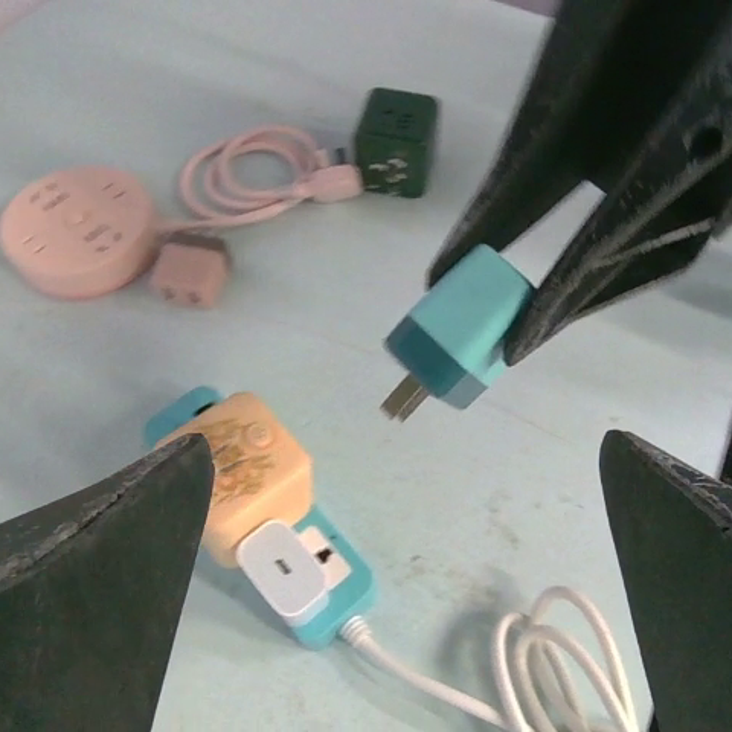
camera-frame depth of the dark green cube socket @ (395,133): 469 mm
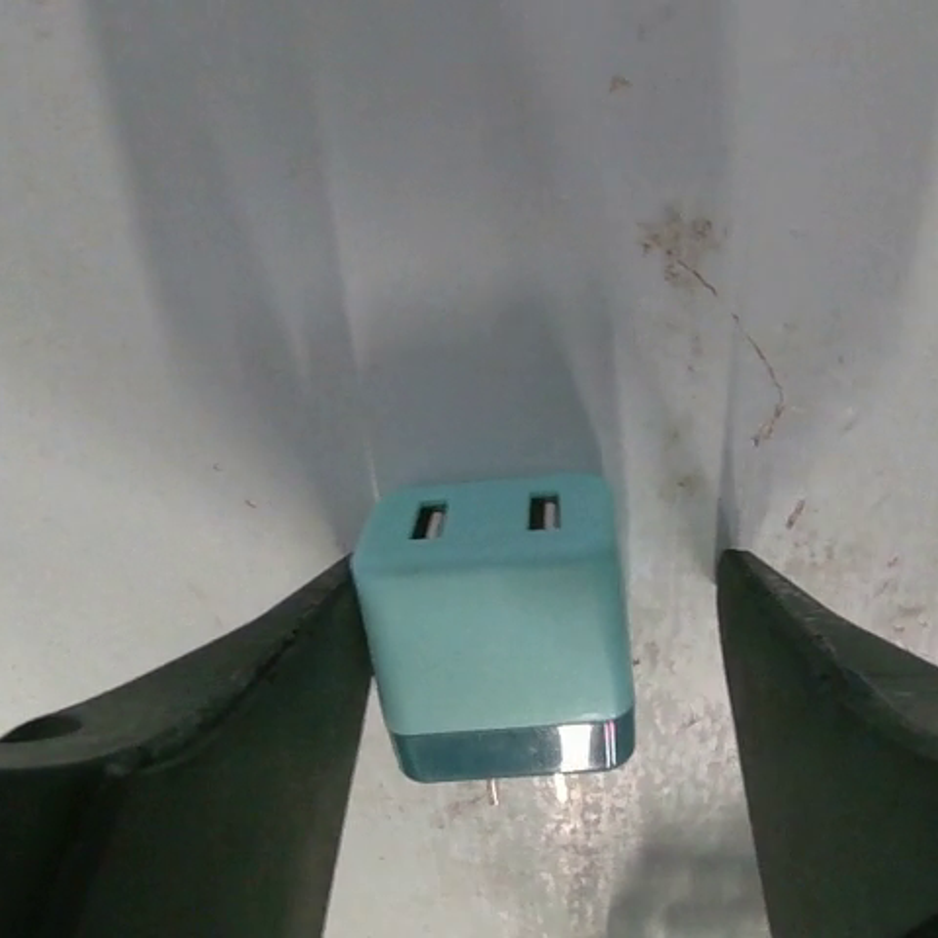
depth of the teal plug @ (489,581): 120 mm
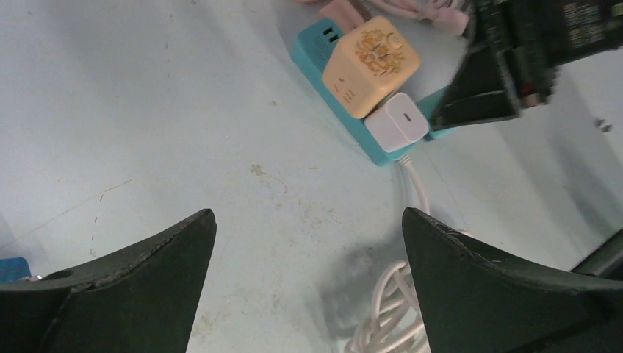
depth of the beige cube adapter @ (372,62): 250 mm
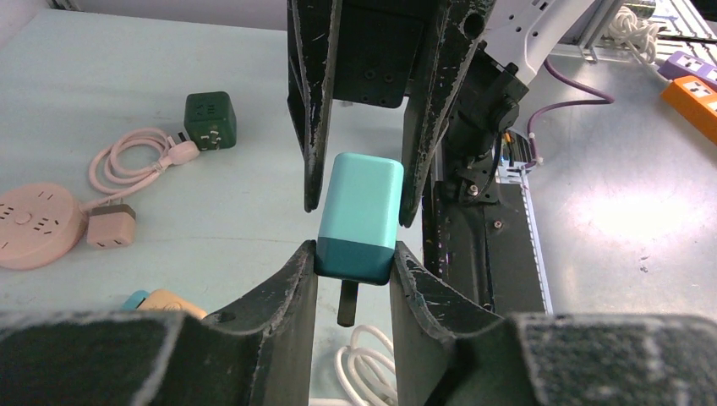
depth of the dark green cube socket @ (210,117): 467 mm
